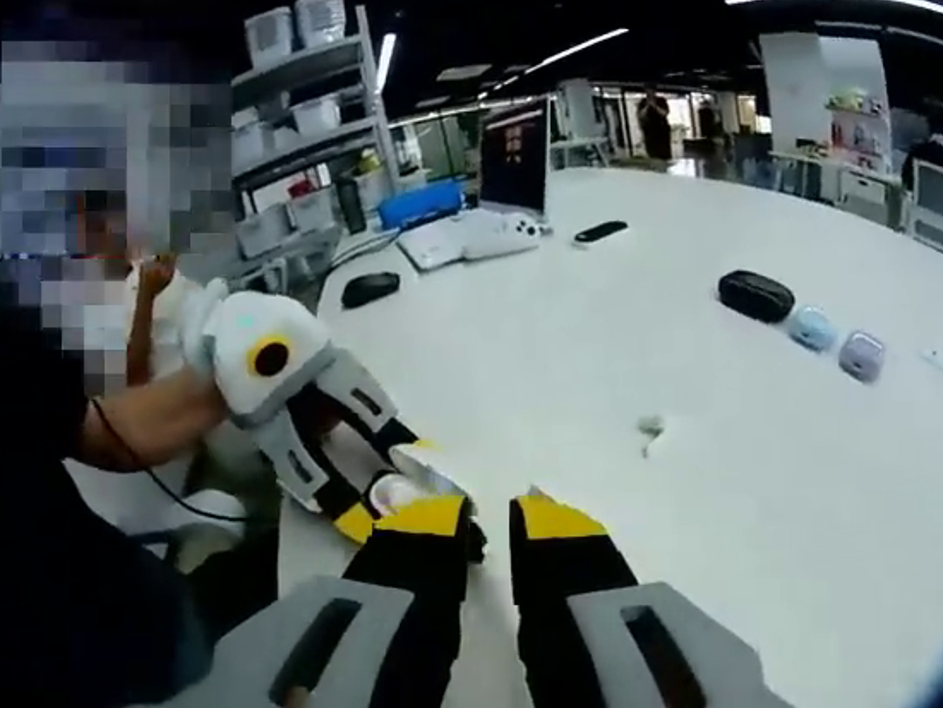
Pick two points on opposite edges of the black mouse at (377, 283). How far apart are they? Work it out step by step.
Real size ≈ 9.7 cm
Edge pixels: (341, 298), (399, 275)
Size in pixels = √((399 − 341)² + (298 − 275)²) = 62 px
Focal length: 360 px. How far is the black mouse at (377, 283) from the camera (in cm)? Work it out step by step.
Distance = focal length × real size / size in pixels = 360 × 9.7 / 62 = 56.3 cm
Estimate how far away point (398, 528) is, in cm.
8.3
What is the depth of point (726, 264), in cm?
41.4
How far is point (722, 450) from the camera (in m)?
0.191
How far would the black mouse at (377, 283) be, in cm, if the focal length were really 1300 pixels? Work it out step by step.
Distance = focal length × real size / size in pixels = 1300 × 9.7 / 62 = 203.4 cm
